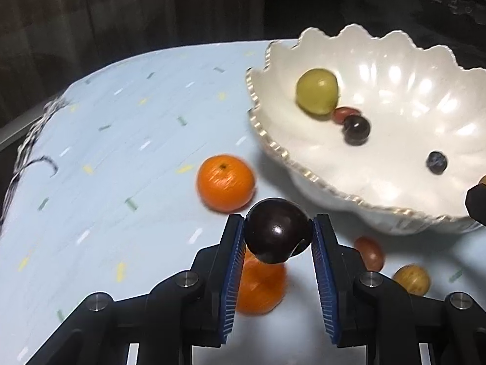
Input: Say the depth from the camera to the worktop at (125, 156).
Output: 27.0 cm.
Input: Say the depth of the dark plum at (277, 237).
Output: 10.7 cm.
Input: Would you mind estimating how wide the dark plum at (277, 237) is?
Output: 2.7 cm.
